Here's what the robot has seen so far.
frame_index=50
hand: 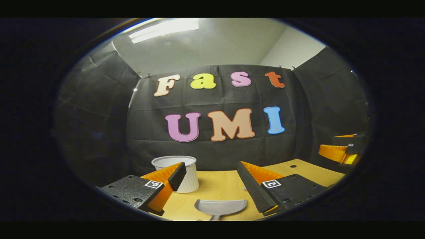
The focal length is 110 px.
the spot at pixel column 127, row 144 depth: 31.2 in
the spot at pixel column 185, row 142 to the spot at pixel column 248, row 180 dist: 30.7 in
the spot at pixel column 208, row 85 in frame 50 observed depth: 35.6 in
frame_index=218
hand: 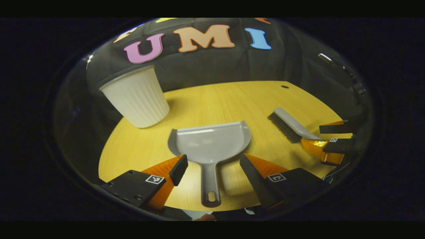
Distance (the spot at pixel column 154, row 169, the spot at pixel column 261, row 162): 4.6 in
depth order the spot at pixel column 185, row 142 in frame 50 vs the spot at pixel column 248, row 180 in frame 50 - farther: the spot at pixel column 185, row 142 in frame 50
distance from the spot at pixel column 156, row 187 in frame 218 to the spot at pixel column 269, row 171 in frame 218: 4.0 in
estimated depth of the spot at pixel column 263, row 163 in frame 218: 3.9 in
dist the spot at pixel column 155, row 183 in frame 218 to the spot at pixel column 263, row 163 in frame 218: 4.3 in
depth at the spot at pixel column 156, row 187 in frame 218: 2.2 in
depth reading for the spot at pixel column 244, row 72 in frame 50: 34.9 in
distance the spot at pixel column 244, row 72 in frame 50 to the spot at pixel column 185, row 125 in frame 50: 30.8 in
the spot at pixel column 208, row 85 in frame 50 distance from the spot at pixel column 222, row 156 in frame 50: 27.9 in
